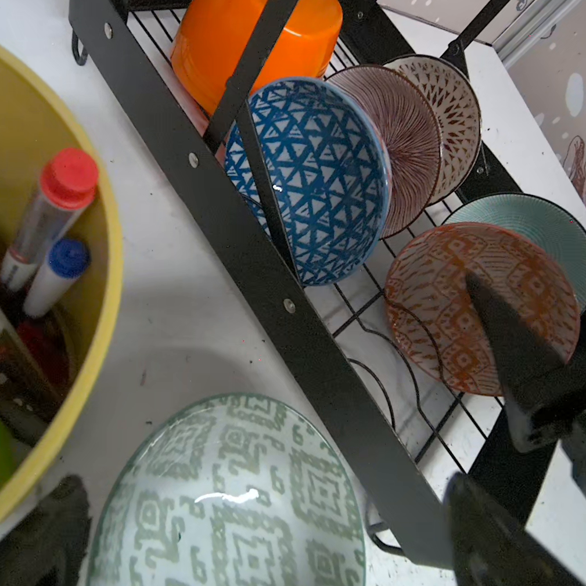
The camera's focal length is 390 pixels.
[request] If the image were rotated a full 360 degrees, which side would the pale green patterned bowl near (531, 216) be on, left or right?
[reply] Right.
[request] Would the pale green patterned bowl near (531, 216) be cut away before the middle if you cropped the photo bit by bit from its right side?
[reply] Yes.
